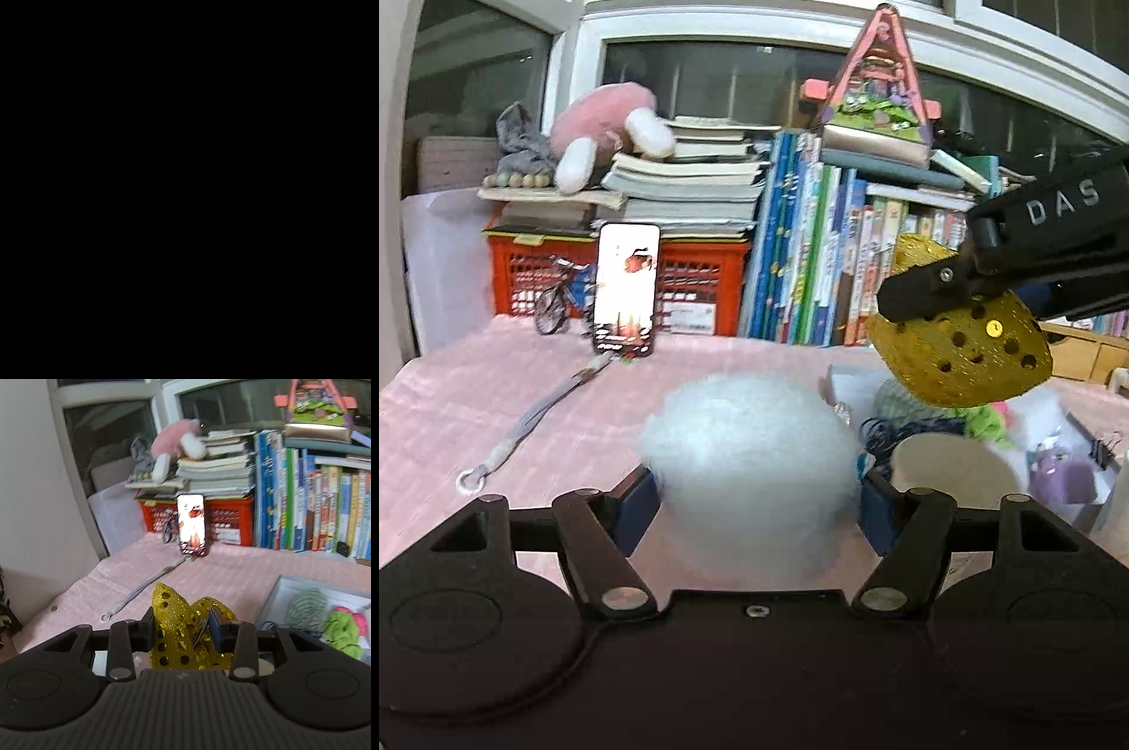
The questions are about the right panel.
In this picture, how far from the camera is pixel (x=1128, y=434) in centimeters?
Around 44.2 centimeters.

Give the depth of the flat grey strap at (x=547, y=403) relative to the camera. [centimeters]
Around 38.4 centimeters.

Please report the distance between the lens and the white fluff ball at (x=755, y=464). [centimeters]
Around 12.7 centimeters.

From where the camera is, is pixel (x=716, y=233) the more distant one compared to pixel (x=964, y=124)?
No.

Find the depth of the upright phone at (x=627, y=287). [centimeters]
Around 51.3 centimeters.

